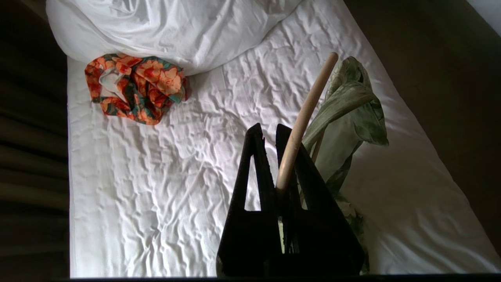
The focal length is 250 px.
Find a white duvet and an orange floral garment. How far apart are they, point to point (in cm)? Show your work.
White duvet: pixel (154, 172), depth ≈ 85.1 cm
Orange floral garment: pixel (152, 84), depth ≈ 84.9 cm
Offset across the image ≈ 29.9 cm
Depth offset = 85.1 − 84.9 = 0.2 cm
Straight-line distance = √(offset across the image² + depth offset²) = √(29.9² + 0.2²) = 29.9 cm
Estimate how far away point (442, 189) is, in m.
0.62
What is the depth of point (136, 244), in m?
0.79
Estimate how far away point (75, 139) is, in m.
0.98
